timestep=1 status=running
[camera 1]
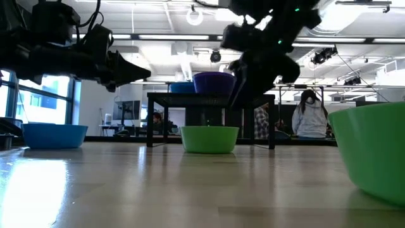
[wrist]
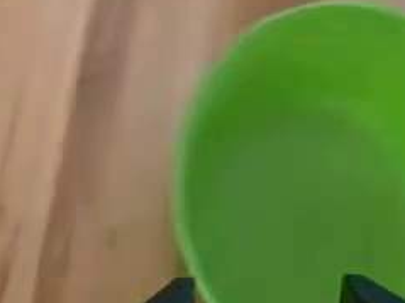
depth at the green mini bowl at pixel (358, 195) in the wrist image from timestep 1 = 20.3 cm
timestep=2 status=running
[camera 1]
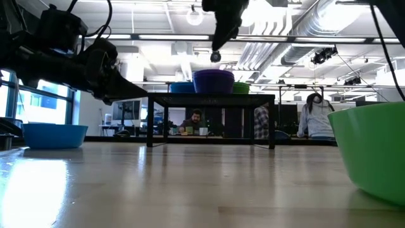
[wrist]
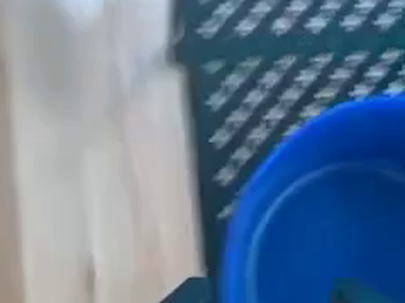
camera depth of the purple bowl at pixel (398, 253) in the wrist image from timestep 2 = 21.9 cm
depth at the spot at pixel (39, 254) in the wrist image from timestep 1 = 17.6 cm
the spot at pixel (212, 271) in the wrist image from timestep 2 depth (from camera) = 21.6 cm
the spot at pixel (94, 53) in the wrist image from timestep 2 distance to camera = 37.4 cm
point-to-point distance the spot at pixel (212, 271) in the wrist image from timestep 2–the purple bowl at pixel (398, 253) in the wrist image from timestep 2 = 7.6 cm
